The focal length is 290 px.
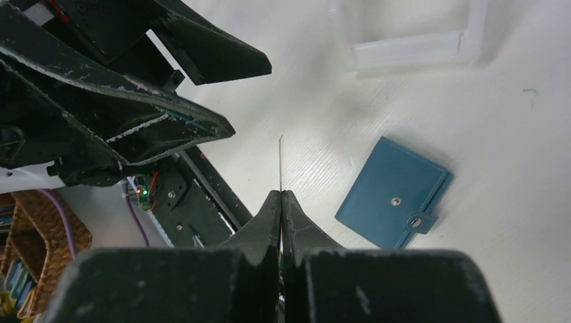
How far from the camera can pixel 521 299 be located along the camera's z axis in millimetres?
260

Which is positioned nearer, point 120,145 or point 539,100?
point 120,145

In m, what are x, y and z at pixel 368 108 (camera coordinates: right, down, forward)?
(0.093, -0.060, 0.320)

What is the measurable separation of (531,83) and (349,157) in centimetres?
17.4

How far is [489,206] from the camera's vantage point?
10.60 inches

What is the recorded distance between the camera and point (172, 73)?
232 millimetres

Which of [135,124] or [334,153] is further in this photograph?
[334,153]

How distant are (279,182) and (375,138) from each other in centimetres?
13.3

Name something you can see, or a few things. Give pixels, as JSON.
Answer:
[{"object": "clear plastic tray", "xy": [411, 44]}]

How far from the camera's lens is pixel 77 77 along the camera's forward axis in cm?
14.1

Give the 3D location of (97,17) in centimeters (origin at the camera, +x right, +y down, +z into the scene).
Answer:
(-11.4, -8.9, 17.6)

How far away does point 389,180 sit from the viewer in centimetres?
30.1

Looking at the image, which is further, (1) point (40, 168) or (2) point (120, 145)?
(1) point (40, 168)

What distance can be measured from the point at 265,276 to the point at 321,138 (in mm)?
310

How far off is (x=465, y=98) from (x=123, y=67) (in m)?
0.293

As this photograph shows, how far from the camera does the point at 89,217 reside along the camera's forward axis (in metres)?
0.604

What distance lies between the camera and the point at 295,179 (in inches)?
14.49

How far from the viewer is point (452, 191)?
28.4 cm
